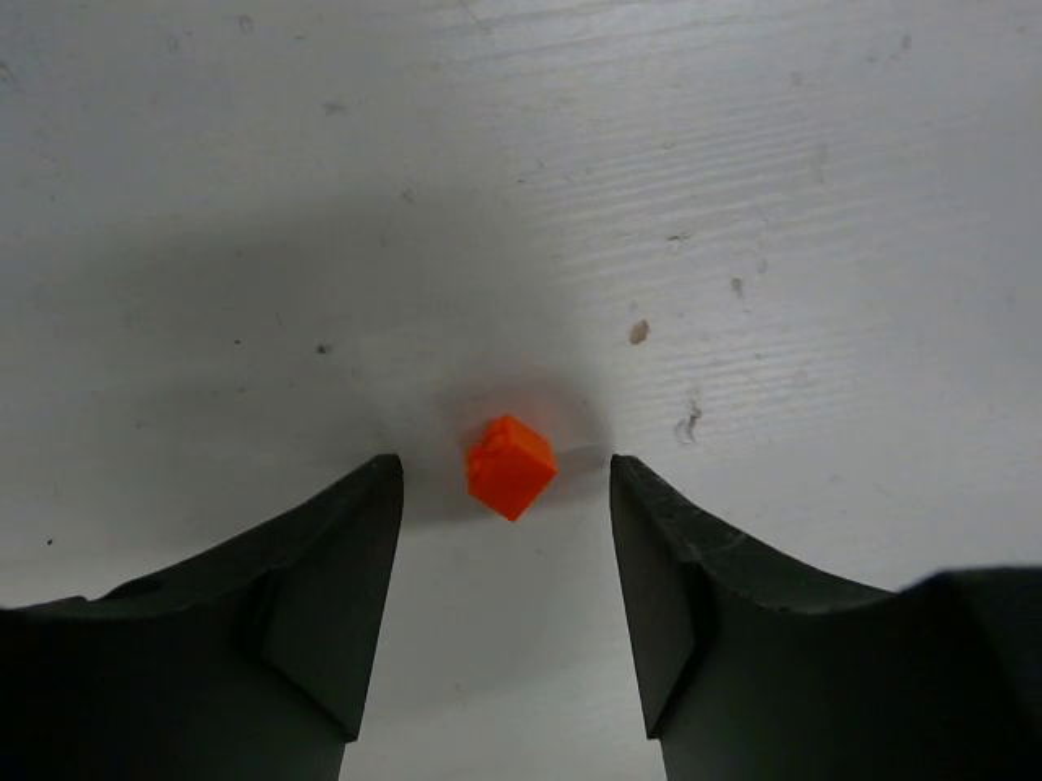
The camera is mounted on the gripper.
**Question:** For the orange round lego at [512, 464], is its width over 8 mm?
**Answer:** yes

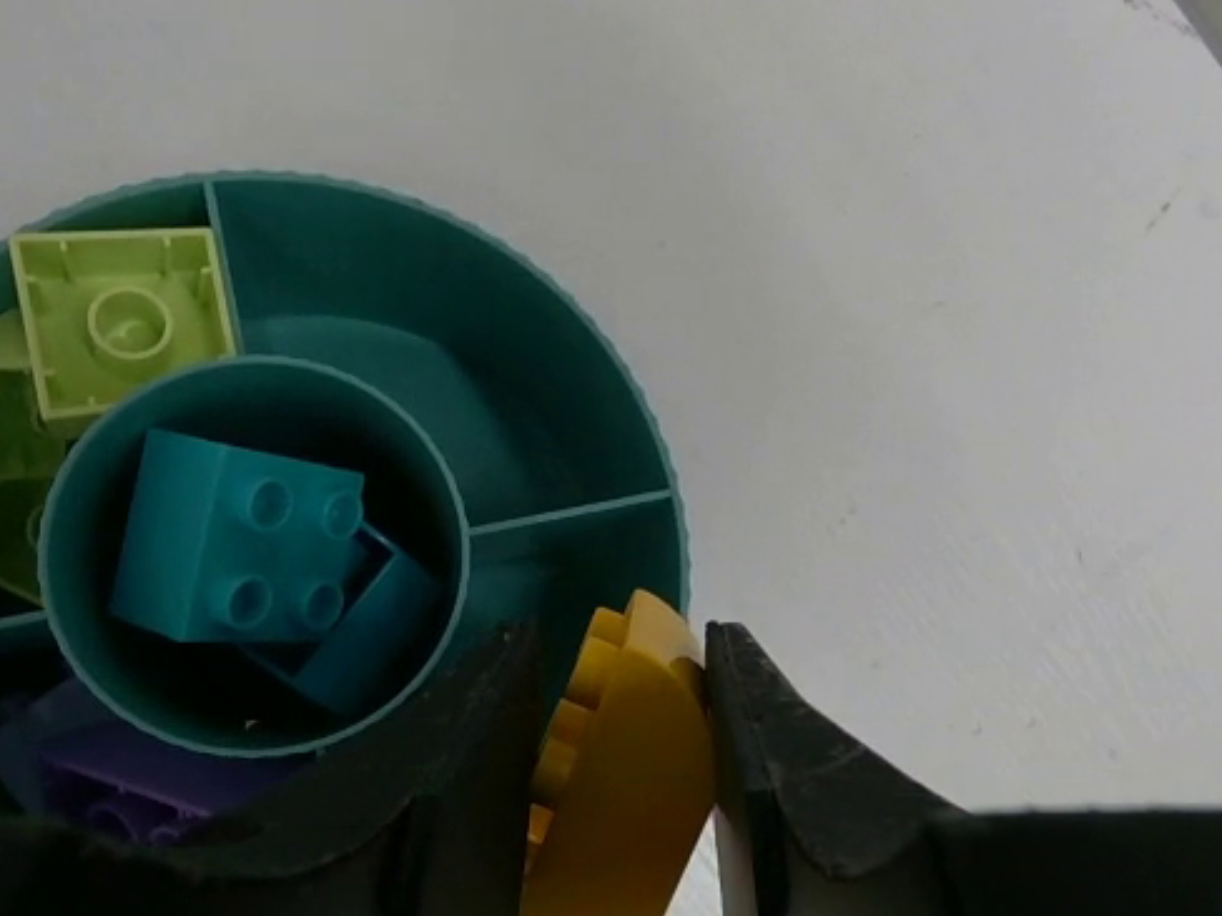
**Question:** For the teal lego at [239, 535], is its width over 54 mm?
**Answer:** no

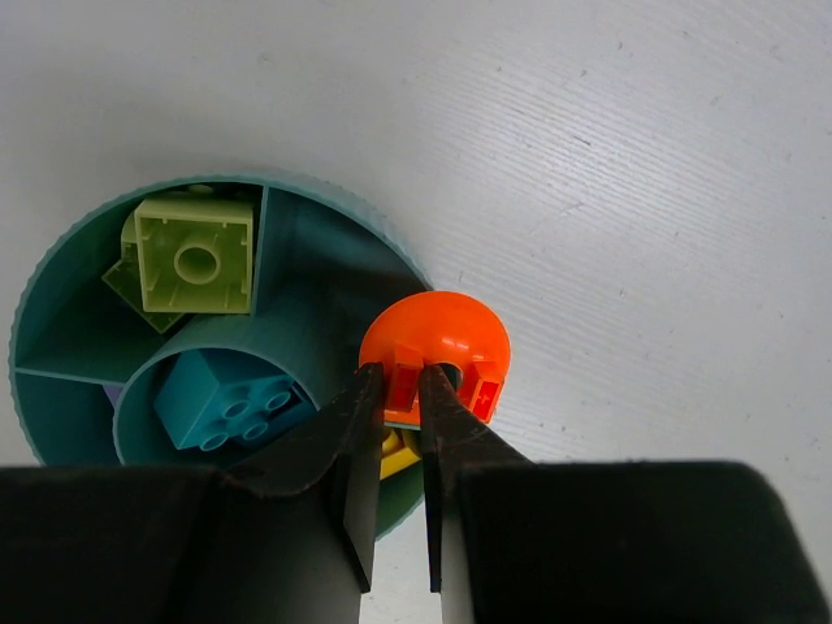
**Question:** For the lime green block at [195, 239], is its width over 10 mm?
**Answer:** yes

